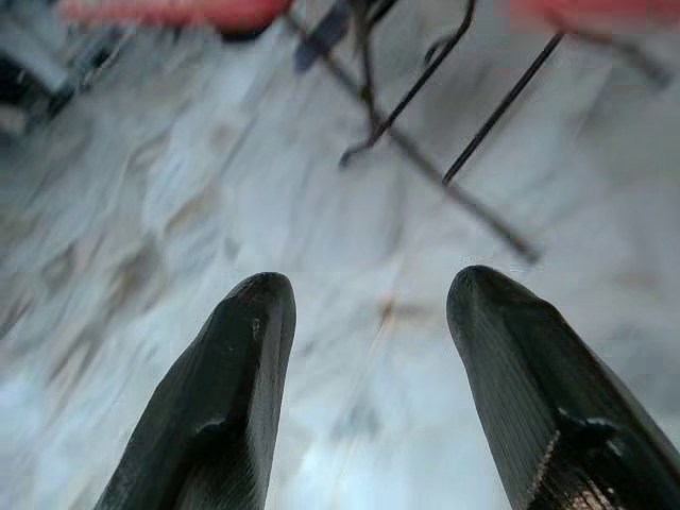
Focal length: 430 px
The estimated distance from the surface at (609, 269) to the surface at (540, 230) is 14.4 centimeters.
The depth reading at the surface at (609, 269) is 82.1 centimeters.
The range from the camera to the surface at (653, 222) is 82.0 centimeters.
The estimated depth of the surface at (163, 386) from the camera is 6.6 centimeters.
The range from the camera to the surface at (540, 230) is 88.4 centimeters.
